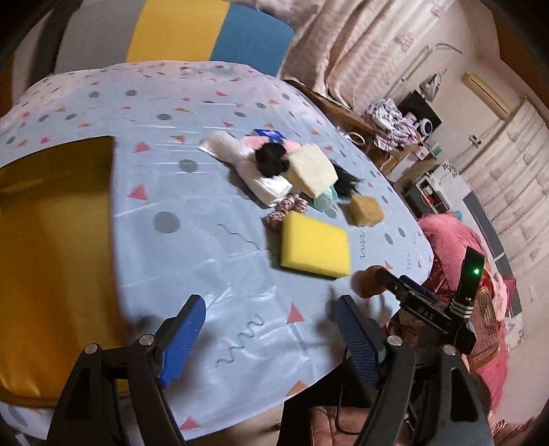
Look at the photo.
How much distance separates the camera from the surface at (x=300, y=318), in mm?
Close to 233 millimetres.
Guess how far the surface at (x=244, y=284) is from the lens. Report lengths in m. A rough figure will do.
Somewhere near 0.23 metres.
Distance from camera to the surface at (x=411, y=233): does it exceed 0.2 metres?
yes
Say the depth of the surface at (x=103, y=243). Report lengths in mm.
I'd estimate 175 millimetres.
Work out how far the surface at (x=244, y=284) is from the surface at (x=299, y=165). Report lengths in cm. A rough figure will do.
21 centimetres
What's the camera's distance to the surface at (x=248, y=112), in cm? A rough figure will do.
Close to 49 centimetres.
